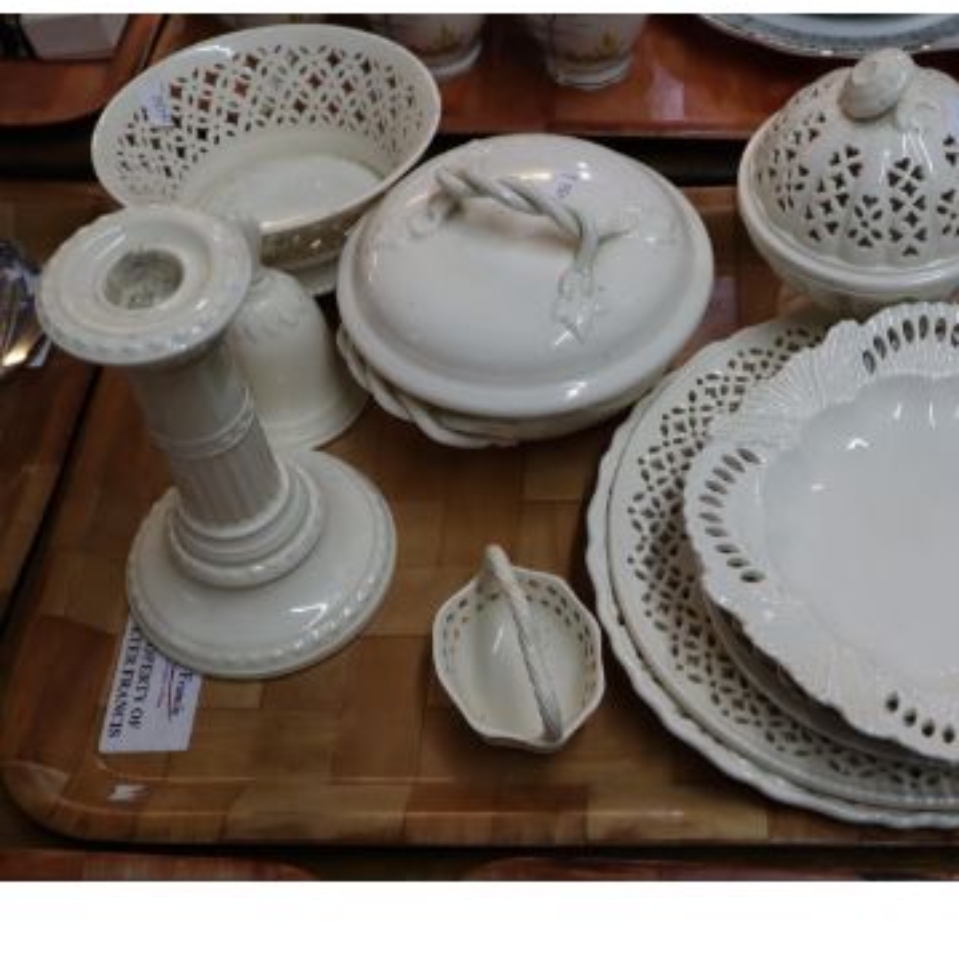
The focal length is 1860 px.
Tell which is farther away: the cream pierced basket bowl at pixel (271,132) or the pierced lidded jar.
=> The cream pierced basket bowl.
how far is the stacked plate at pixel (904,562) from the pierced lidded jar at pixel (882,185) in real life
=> 5.9 in.
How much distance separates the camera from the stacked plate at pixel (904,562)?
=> 29.0 in.
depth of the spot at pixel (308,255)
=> 32.3 in.
